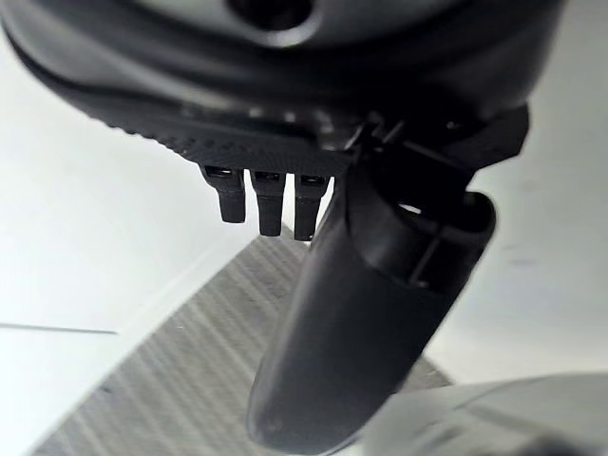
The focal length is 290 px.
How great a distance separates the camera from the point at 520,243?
17.4 cm

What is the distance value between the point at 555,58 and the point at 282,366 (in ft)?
0.430

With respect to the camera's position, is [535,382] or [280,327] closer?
[280,327]

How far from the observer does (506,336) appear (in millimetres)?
290

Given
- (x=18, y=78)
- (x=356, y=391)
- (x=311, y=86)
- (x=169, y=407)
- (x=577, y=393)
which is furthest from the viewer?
(x=169, y=407)

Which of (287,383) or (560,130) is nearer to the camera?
(287,383)

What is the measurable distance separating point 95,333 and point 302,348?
67.5cm

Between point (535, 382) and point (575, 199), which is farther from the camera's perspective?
point (535, 382)

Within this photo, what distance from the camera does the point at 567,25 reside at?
0.088m

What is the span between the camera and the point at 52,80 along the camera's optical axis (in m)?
0.047

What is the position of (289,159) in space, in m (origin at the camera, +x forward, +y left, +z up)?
(0.061, 0.006, 0.017)

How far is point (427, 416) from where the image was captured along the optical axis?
0.508ft

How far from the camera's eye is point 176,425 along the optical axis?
589 mm

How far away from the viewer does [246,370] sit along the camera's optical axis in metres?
0.613

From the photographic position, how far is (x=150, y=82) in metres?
0.042

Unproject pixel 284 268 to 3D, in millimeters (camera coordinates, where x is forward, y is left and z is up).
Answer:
(680, 77, -70)

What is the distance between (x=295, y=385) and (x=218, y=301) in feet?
2.111

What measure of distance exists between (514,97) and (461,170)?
0.013 metres

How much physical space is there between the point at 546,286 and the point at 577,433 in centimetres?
8.6

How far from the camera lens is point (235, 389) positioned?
0.603 m

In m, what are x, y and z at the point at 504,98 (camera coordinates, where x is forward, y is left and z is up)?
(0.046, -0.030, 0.022)

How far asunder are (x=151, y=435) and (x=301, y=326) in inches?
28.81

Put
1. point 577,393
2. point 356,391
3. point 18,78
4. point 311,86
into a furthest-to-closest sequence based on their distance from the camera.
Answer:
point 18,78 > point 577,393 > point 356,391 > point 311,86
